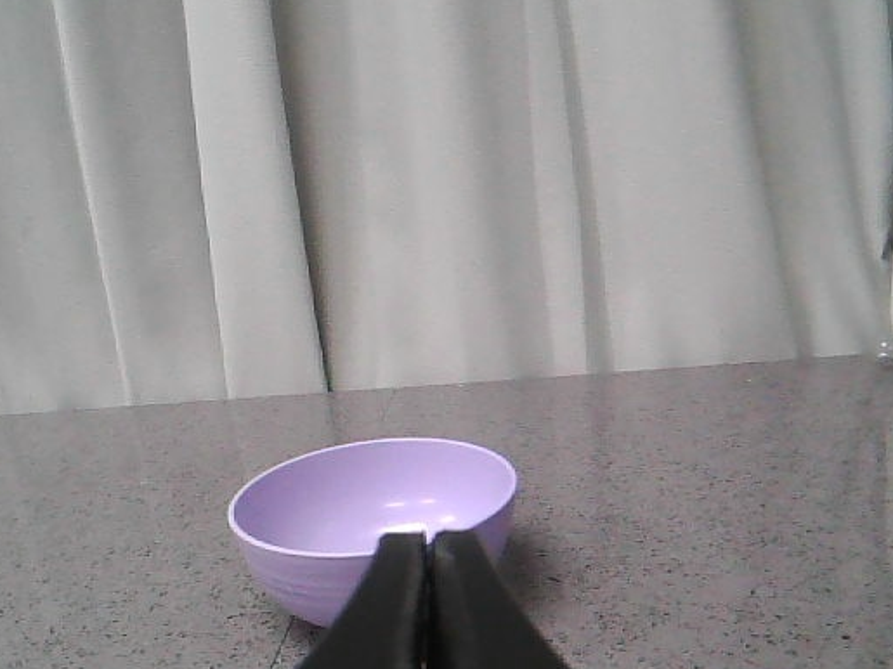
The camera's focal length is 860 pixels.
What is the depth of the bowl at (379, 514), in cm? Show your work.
Real span ≈ 13.0 cm
Opposite edges: (249, 565), (511, 464)
Apparent span = sqrt((511 - 249)^2 + (565 - 464)^2) = 281 px
Depth = focal length * real span / apparent span = 860 * 13.0 / 281 = 39.8 cm
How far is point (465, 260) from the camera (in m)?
0.755
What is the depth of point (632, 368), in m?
0.765
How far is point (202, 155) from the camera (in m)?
0.737
